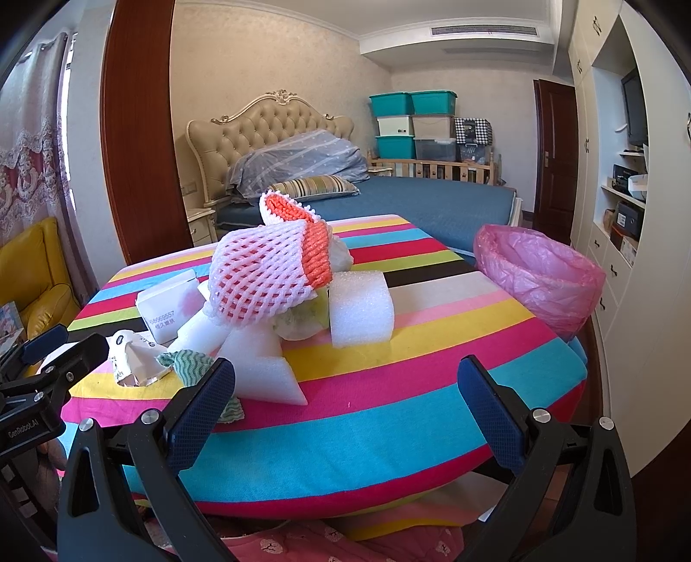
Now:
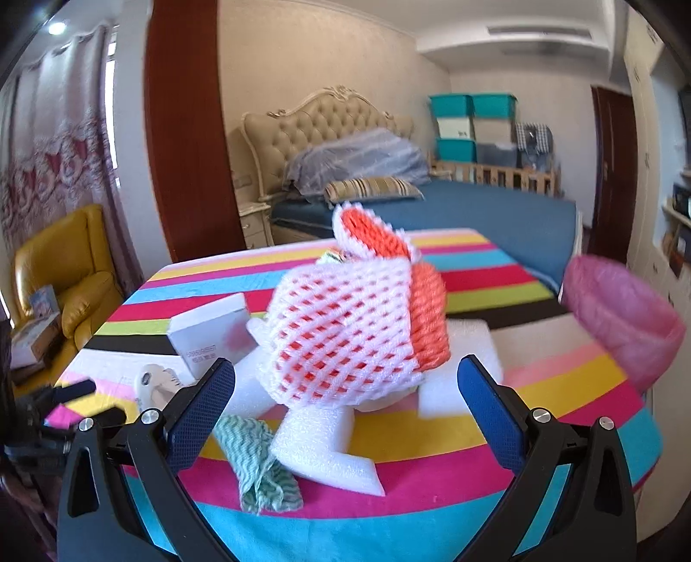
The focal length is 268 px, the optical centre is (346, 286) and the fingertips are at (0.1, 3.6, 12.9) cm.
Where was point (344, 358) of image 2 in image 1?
[259, 283]
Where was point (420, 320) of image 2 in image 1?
[310, 254]
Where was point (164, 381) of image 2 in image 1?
[134, 339]
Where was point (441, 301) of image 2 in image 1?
[323, 240]
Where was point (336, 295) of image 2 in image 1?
[255, 245]
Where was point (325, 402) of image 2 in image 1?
[249, 315]
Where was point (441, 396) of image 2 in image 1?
[349, 328]
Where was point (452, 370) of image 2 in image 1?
[351, 303]
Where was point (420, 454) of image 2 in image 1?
[335, 373]
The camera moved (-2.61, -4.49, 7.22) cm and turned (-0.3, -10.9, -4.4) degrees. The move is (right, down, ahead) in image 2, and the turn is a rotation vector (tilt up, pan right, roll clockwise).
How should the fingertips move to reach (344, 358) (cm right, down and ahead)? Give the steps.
Match in image 1: (259, 283)
Lens distortion: small
Without the rotation = (259, 283) rotated by (0.3, 10.9, 4.4) degrees = (313, 277)
Shift in y = 277 - 358 = -81 px
Pixels from centre = 277 - 286 = -9 px
Depth = (focal length * move down - pixels from centre * move ahead) / shift = (268 * (-4.49) - (-9) * 7.22) / (-81) = (-1203.32 - (-64.98)) / (-81) = -1138.34 / (-81) = 14.1 cm
Right of the camera = (x - centre x) * depth / focal length = (344 - 346) * 14.1 / 268 = -0.1 cm
Down from the camera = (y - centre y) * depth / focal length = (358 - 286) * 14.1 / 268 = 3.8 cm
From the fingertips = (right, down, depth) - fingertips = (-0.1, 3.8, 14.1) - (0.1, 3.6, 12.9) = (-0.2, 0.2, 1.2) cm
Would closing now pinch that exact spot? maybe
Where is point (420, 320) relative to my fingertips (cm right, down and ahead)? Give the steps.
Match in image 1: (310, 254)
Lens distortion: small
Without the rotation = (310, 254) rotated by (0.3, 10.9, 4.4) degrees = (364, 252)
Shift in y = 252 - 320 = -68 px
Pixels from centre = 252 - 286 = -34 px
Depth = (focal length * move down - pixels from centre * move ahead) / shift = (268 * (-4.49) - (-34) * 7.22) / (-68) = (-1203.32 - (-245.48)) / (-68) = -957.84 / (-68) = 14.1 cm
Right of the camera: about 4.0 cm
Down from the camera: about 1.9 cm
From the fingertips = (right, down, depth) - fingertips = (4.0, 1.9, 14.1) - (0.1, 3.6, 12.9) = (3.9, -1.7, 1.2) cm
Would closing now pinch that exact spot? maybe
